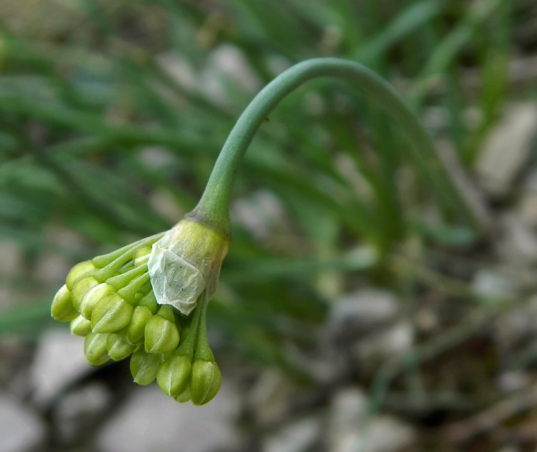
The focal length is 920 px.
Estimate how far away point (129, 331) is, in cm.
9.2
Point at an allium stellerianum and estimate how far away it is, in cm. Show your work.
Position in the image: (151, 307)
Endpoints: (148, 237), (165, 392)
Size in pixels = sqrt((165 - 148)^2 + (392 - 237)^2) = 156 px
Physical size: about 1.6 cm
Depth = focal length * physical size / size in pixels = 920 * 1.6 / 156 = 9.4 cm
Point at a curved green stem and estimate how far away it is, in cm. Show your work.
Position in the image: (290, 83)
Endpoints: (224, 144), (424, 131)
Size in pixels = sqrt((424 - 224)^2 + (144 - 131)^2) = 200 px
Physical size: about 2.1 cm
Depth = focal length * physical size / size in pixels = 920 * 2.1 / 200 = 9.7 cm
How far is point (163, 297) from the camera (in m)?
0.09
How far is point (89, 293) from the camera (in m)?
0.09
